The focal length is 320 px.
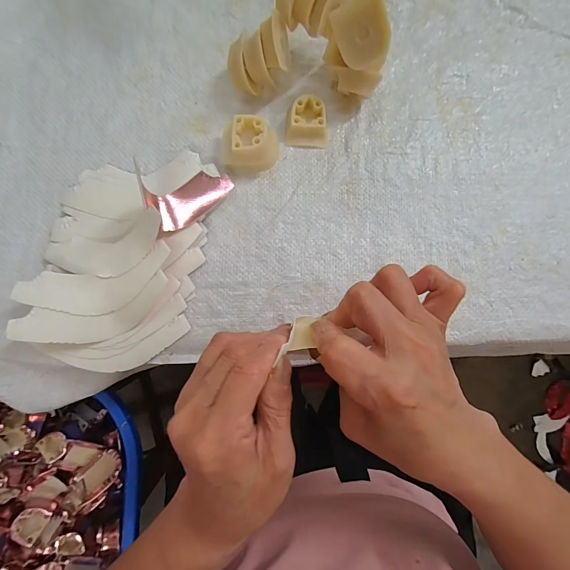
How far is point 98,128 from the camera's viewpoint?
287 millimetres

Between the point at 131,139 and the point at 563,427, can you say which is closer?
the point at 131,139

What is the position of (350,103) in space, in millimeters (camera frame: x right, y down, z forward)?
(62, -172, 302)

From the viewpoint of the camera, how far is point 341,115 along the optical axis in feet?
0.988

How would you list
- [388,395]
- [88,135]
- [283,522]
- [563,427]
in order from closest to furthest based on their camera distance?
[388,395] → [283,522] → [88,135] → [563,427]

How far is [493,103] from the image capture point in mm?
311

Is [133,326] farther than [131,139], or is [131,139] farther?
[131,139]

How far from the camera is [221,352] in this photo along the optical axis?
183 millimetres

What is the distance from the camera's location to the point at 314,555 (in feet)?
0.730

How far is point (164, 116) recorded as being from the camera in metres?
0.294

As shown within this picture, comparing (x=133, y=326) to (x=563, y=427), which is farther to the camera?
(x=563, y=427)

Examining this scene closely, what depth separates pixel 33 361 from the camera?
263mm

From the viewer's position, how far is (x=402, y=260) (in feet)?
0.932

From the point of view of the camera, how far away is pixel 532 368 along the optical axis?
98.9 centimetres

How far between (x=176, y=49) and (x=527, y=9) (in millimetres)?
356

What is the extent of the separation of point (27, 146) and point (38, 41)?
0.101 m

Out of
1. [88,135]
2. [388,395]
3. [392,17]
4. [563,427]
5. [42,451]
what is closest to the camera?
[388,395]

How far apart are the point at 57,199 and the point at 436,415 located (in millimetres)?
326

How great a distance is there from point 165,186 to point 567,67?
1.344ft

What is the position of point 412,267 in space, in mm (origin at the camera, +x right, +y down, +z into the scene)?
(113, -16, 284)

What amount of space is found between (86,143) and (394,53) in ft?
0.996

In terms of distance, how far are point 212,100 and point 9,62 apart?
0.179 meters

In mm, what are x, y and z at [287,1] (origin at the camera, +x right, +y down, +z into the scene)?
(2, -229, 258)
